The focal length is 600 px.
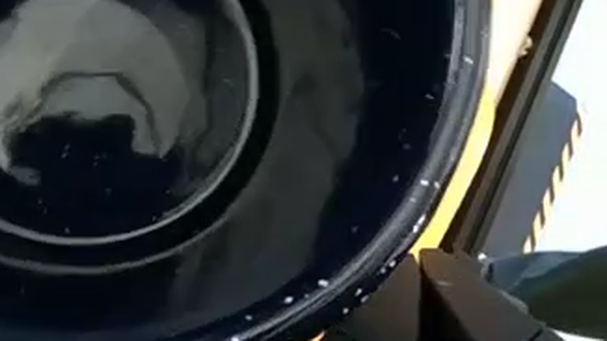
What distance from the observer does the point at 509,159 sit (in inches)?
14.98

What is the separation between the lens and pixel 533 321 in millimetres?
74

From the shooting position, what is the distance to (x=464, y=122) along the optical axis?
3.47 inches

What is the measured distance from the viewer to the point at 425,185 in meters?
0.086

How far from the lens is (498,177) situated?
1.239 feet

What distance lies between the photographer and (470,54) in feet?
0.293

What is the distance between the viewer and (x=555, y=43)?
0.398 meters

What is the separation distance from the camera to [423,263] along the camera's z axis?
9.6 cm
